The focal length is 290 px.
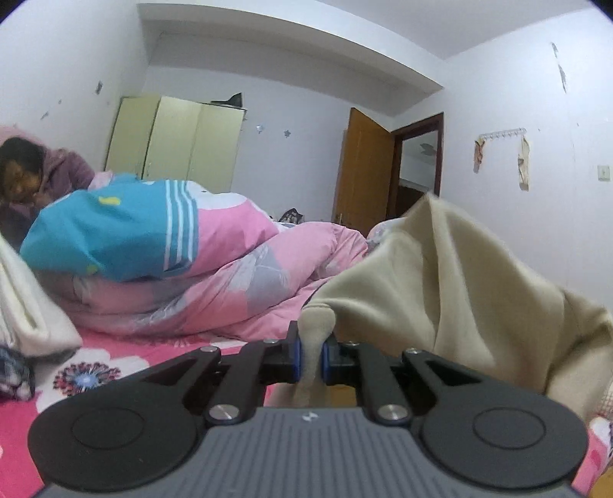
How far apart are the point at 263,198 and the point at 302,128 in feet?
2.685

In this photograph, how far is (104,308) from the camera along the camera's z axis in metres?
0.533

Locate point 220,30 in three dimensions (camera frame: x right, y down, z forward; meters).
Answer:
(-0.877, -2.296, 2.043)

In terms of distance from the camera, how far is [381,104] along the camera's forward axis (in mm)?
2848

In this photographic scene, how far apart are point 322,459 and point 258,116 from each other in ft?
9.578

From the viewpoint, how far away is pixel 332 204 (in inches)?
113.93

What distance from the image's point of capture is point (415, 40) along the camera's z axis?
2071 mm

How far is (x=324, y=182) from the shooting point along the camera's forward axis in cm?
282.2

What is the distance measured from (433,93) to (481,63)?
2.237 feet

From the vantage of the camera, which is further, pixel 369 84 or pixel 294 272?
pixel 369 84

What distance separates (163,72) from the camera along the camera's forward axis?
2129mm

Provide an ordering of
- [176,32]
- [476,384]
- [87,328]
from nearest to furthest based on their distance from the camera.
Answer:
[476,384], [87,328], [176,32]

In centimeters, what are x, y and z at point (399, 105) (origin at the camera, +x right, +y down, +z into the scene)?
(104.9, -179.4, 281.7)

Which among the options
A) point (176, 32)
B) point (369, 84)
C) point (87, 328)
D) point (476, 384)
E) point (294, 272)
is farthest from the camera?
point (369, 84)

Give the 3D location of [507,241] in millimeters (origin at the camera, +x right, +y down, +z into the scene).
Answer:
(1336, -138, 1580)

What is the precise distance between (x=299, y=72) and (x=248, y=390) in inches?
125.13

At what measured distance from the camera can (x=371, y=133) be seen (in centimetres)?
270.9

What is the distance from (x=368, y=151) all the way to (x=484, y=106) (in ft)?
4.296

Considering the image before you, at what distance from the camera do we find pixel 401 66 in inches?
84.31

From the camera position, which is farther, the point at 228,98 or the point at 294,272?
the point at 228,98

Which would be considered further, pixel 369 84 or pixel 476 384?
pixel 369 84

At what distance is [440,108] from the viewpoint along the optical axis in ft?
7.274

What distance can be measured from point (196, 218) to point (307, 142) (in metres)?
2.381
